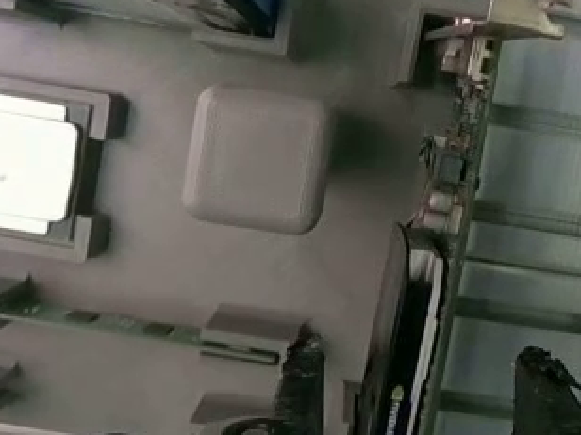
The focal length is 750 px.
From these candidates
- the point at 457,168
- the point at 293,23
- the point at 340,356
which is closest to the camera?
the point at 457,168

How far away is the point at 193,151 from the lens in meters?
0.159

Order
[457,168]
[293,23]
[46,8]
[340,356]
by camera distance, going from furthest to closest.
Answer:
[340,356], [46,8], [293,23], [457,168]

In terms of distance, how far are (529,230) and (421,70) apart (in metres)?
0.084

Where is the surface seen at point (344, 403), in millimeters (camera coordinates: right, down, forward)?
(22, 73, 299)

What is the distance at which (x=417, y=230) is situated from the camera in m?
0.237

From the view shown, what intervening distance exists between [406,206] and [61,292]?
14.2cm

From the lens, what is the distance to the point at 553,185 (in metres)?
0.292

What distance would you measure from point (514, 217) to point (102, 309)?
16.9cm

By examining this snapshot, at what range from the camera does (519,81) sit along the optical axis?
0.945 ft

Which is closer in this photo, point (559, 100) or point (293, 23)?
point (293, 23)

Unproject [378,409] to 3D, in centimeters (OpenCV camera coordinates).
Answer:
(2.7, 5.8, 23.1)

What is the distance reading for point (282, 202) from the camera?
15.6cm

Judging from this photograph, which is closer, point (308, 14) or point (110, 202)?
point (308, 14)

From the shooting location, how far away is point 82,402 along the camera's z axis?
1.042ft

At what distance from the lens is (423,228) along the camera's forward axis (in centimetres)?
23.4

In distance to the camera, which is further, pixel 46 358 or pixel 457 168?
pixel 46 358

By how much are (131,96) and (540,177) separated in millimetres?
167

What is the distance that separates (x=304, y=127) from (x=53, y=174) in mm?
165

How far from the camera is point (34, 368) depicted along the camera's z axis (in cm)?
31.8

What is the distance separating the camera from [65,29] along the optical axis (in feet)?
0.976

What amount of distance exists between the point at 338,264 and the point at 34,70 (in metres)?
0.142

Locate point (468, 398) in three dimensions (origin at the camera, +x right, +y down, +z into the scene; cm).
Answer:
(7.4, 7.5, 30.8)
